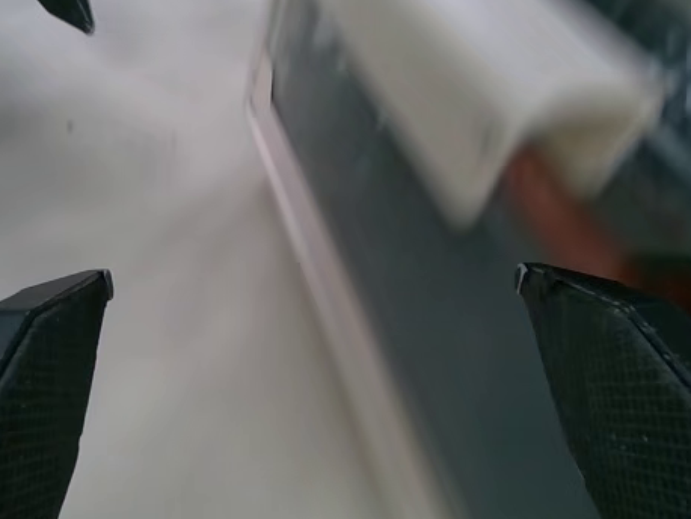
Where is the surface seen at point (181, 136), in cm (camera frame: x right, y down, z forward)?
(-8.3, -6.2, 29.5)

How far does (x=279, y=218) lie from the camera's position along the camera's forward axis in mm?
278

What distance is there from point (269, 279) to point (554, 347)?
17.2 cm

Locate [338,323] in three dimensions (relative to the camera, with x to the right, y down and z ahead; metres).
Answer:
(-0.003, 0.023, 0.213)

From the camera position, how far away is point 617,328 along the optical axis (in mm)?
77

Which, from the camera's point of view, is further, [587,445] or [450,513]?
[450,513]

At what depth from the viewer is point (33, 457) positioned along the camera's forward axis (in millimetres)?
68

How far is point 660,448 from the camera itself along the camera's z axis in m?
0.069

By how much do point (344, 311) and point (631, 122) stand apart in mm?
129

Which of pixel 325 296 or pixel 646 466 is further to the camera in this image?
pixel 325 296

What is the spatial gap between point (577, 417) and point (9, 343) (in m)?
0.075

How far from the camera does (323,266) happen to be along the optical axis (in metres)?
0.227

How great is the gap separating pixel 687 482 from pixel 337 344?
149 mm

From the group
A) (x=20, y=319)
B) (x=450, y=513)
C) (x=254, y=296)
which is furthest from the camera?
(x=254, y=296)

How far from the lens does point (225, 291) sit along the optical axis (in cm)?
24.4

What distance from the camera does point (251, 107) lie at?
27.7 cm

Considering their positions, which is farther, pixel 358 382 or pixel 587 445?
pixel 358 382

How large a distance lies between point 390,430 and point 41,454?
0.131m

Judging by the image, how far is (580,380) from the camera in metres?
0.086

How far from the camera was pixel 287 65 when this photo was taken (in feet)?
0.781

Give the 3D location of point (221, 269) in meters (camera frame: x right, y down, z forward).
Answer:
(-0.053, 0.004, 0.251)

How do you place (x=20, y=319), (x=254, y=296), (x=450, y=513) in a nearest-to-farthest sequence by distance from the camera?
(x=20, y=319)
(x=450, y=513)
(x=254, y=296)
